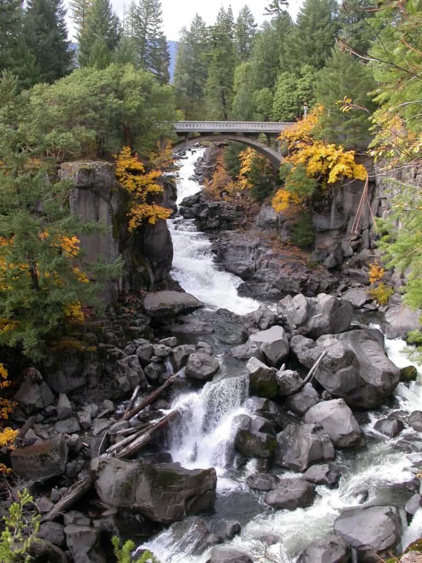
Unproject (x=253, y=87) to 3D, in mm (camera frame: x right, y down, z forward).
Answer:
(3495, -16103, 39531)

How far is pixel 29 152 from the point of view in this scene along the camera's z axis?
42.6ft

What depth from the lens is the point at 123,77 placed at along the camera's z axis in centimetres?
2136

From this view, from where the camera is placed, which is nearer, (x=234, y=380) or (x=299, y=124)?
(x=234, y=380)

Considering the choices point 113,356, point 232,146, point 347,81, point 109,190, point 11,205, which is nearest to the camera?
point 11,205

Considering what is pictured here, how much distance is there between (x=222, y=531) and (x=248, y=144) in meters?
24.5

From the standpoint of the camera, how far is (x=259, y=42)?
40.6 meters

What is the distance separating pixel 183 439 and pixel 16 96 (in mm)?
10802

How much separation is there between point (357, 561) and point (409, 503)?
6.76ft

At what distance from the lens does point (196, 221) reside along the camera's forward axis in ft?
103

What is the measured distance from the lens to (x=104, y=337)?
1650 cm

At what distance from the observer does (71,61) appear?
31484mm

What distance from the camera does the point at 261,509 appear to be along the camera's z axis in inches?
428

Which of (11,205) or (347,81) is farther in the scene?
(347,81)

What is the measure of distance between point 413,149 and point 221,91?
39083 mm

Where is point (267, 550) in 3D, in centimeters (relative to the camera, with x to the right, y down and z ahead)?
(114, 540, 955)

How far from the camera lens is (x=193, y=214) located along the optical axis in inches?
1256

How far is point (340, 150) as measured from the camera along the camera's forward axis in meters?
23.7

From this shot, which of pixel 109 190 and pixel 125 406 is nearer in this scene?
pixel 125 406

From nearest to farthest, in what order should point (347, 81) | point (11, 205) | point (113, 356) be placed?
point (11, 205)
point (113, 356)
point (347, 81)

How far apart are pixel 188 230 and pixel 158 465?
2033 cm

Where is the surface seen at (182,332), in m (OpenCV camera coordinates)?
(-1.16, 2.05, 19.16)

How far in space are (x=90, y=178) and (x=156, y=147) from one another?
16.8ft
